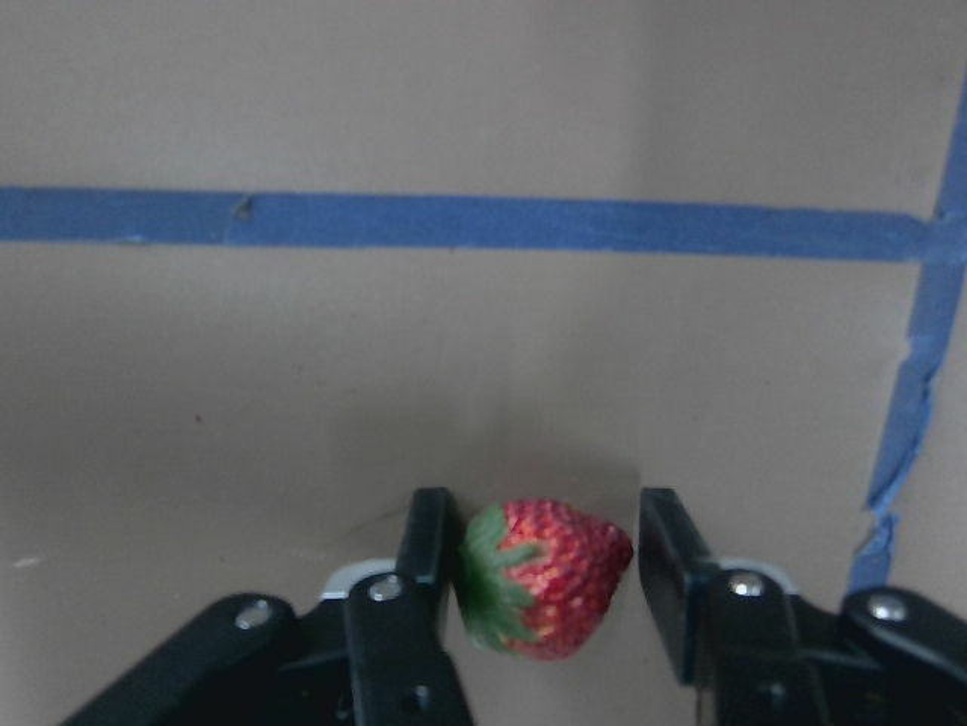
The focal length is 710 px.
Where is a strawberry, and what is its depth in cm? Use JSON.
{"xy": [541, 563], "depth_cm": 12.7}
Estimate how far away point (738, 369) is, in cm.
14.7
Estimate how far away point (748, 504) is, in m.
0.158
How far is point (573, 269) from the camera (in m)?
0.138
